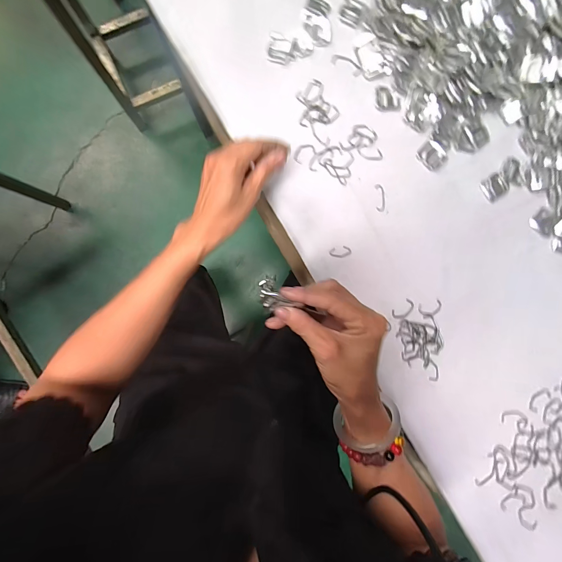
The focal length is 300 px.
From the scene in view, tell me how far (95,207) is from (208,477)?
119.6 centimetres

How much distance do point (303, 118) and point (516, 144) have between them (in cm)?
29.0

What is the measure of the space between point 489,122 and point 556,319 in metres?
0.282

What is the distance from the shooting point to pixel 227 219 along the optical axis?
0.309 metres

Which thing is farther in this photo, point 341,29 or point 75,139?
point 75,139

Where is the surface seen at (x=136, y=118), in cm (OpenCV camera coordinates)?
(-51.5, -58.1, 108.1)

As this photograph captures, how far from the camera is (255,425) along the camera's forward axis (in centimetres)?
30.9

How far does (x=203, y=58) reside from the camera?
0.391 m

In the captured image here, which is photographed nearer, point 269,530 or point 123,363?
point 269,530

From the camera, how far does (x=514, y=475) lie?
0.406 meters

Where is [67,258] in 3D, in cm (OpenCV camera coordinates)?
(-80.5, -8.7, 114.2)

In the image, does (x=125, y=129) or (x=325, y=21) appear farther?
(x=125, y=129)

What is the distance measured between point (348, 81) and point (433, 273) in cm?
28.4

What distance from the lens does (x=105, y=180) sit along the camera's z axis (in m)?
1.150

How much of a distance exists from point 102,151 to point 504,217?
1.285m

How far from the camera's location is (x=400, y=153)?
40.3 centimetres

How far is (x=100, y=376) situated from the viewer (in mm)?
287

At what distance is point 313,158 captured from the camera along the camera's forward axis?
0.402m

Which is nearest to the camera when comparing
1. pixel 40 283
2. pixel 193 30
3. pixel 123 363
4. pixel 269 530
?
pixel 269 530

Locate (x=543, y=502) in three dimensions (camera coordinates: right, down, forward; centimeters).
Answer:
(35.5, 30.0, 40.9)

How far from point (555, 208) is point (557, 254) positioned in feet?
0.200

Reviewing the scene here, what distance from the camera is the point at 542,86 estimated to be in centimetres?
38.8

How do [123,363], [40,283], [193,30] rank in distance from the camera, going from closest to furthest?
[123,363], [193,30], [40,283]
